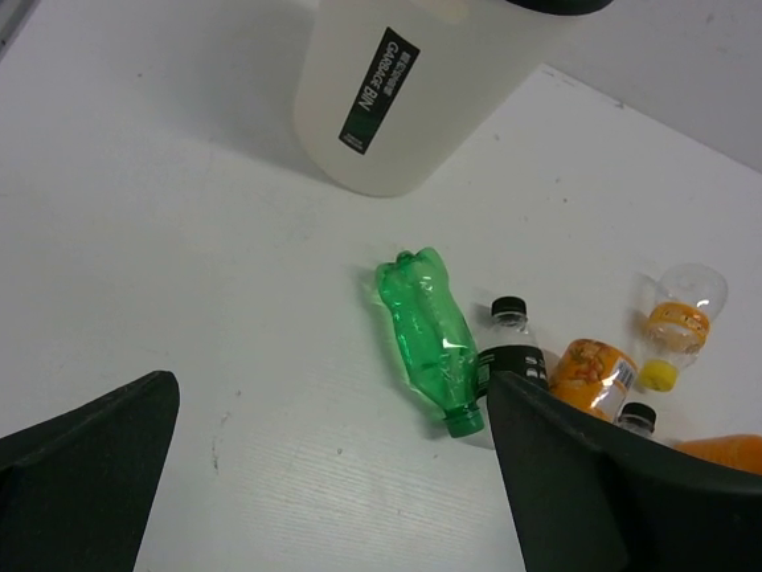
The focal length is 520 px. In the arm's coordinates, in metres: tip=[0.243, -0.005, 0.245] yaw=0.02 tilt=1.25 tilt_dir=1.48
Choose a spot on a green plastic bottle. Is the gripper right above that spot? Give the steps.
Green plastic bottle: at (434, 338)
Spot straight below the gripper: (229, 462)
Gap right in the picture ≈ 0.154 m
Gap up in the picture ≈ 0.101 m
Picture right, in the arm's axes = (cos(yaw), sin(yaw)) = (cos(0.02), sin(0.02)) = (1.000, 0.020)
Picture up, in the arm's axes = (-sin(yaw), cos(yaw)) = (-0.020, 1.000)
Move = gap right · picture right + gap up · picture up = 0.154 · (1.000, 0.020) + 0.101 · (-0.020, 1.000) = (0.152, 0.104) m
New position = tip + move = (0.243, -0.005) + (0.152, 0.104) = (0.395, 0.099) m
Length of the move = √(0.152² + 0.104²) = 0.184 m
Lined up (within 0.02 m)? 0.184 ≥ 0.02, so no
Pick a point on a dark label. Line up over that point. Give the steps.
Dark label: at (396, 56)
Spot straight below the gripper: (229, 462)
Gap right in the picture ≈ 0.070 m
Gap up in the picture ≈ 0.247 m
Picture right, in the arm's axes = (cos(yaw), sin(yaw)) = (cos(0.02), sin(0.02)) = (1.000, 0.020)
Picture up, in the arm's axes = (-sin(yaw), cos(yaw)) = (-0.020, 1.000)
Move = gap right · picture right + gap up · picture up = 0.070 · (1.000, 0.020) + 0.247 · (-0.020, 1.000) = (0.065, 0.248) m
New position = tip + move = (0.243, -0.005) + (0.065, 0.248) = (0.308, 0.243) m
Length of the move = √(0.065² + 0.248²) = 0.256 m
Lined up to begin with (within 0.02 m)? 0.256 ≥ 0.02, so no
